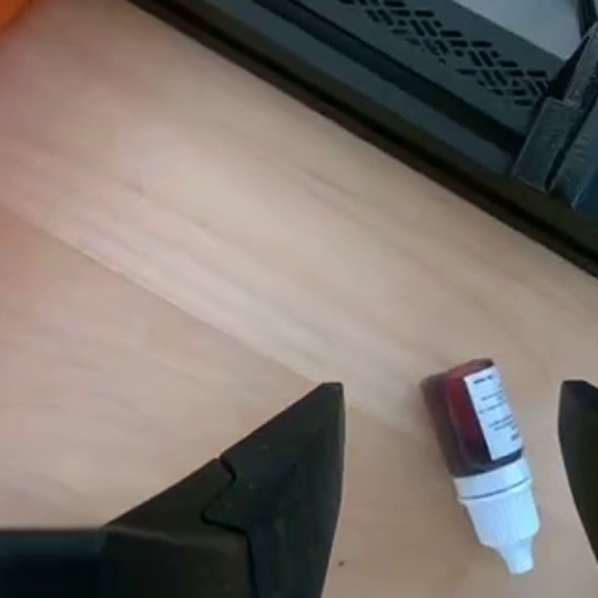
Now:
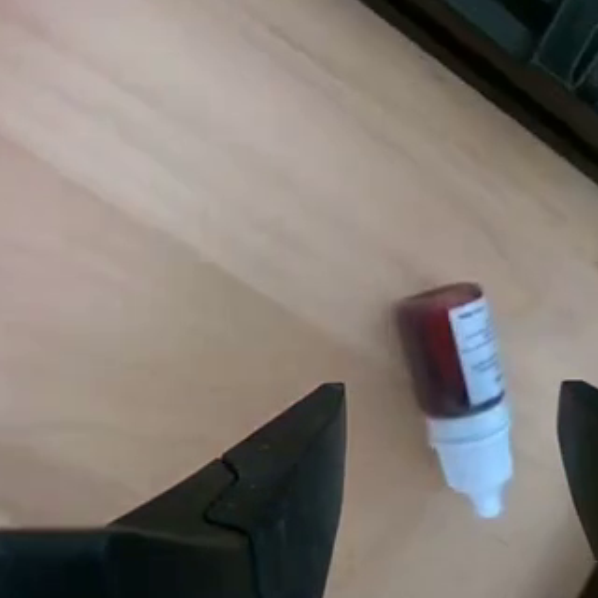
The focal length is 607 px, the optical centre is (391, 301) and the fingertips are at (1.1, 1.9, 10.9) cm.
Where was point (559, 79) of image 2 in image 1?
[534, 186]
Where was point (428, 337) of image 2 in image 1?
[449, 402]
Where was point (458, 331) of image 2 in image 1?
[474, 394]
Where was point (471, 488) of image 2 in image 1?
[501, 542]
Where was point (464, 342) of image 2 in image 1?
[480, 404]
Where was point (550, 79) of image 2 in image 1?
[527, 187]
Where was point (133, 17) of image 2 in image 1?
[203, 172]
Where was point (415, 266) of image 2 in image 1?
[438, 350]
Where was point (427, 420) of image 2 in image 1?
[455, 480]
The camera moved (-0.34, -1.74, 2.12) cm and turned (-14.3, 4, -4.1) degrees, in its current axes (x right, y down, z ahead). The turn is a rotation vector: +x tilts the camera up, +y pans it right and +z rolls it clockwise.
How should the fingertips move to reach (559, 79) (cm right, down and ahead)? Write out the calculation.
Same point in image 1: (534, 186)
Lens distortion: small
Without the rotation = (534, 186) rotated by (14.3, -4, 4.1) degrees = (513, 31)
Parallax in y = 31 - 79 = -48 px
Pixels from centre = 31 - 301 = -270 px
Depth = (focal length * move down - pixels from centre * move ahead) / parallax = (607 * (-1.74) - (-270) * 2.12) / (-48) = (-1056.18 - (-572.4)) / (-48) = -483.78 / (-48) = 10.1 cm
Right of the camera = (x - centre x) * depth / focal length = (559 - 391) * 10.1 / 607 = 2.8 cm
Down from the camera = (y - centre y) * depth / focal length = (79 - 301) * 10.1 / 607 = -3.7 cm
Offset = (right, down, depth) - fingertips = (2.8, -3.7, 10.1) - (1.1, 1.9, 10.9) = (1.7, -5.6, -0.8) cm
Between the fingers? no
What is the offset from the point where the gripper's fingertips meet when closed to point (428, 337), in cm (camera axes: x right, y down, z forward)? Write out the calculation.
Same point in image 1: (449, 402)
Lens distortion: small
Without the rotation = (449, 402) rotated by (14.3, -4, 4.1) degrees = (404, 252)
Parallax in y = 252 - 337 = -85 px
Pixels from centre = 252 - 301 = -49 px
Depth = (focal length * move down - pixels from centre * move ahead) / parallax = (607 * (-1.74) - (-49) * 2.12) / (-85) = (-1056.18 - (-103.88)) / (-85) = -952.3 / (-85) = 11.2 cm
Right of the camera = (x - centre x) * depth / focal length = (428 - 391) * 11.2 / 607 = 0.7 cm
Down from the camera = (y - centre y) * depth / focal length = (337 - 301) * 11.2 / 607 = 0.7 cm
Offset = (right, down, depth) - fingertips = (0.7, 0.7, 11.2) - (1.1, 1.9, 10.9) = (-0.4, -1.2, 0.3) cm
Between the fingers? maybe
